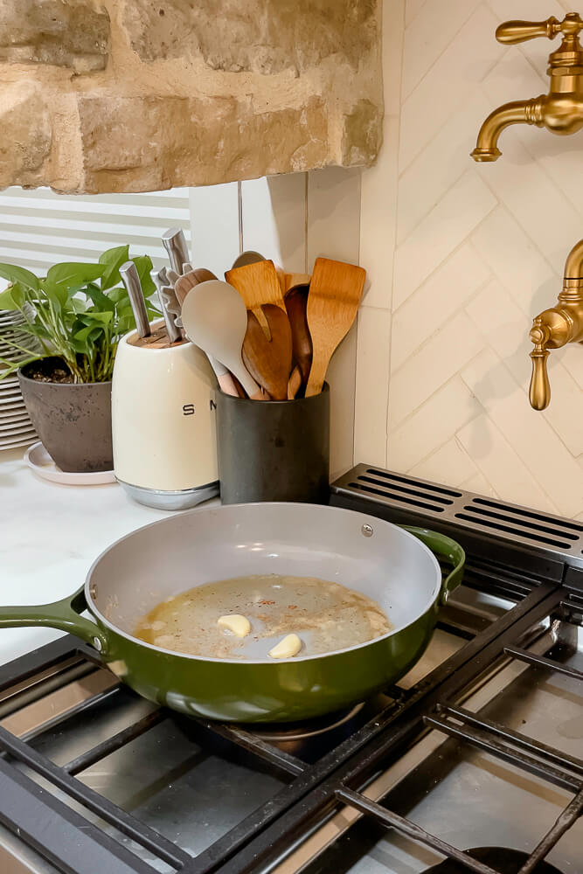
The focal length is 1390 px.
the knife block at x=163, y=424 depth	1.681 m
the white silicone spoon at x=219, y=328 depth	1.566 m
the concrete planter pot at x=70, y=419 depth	1.791 m
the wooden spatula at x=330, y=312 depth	1.686 m
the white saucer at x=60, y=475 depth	1.827 m
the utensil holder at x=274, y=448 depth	1.637 m
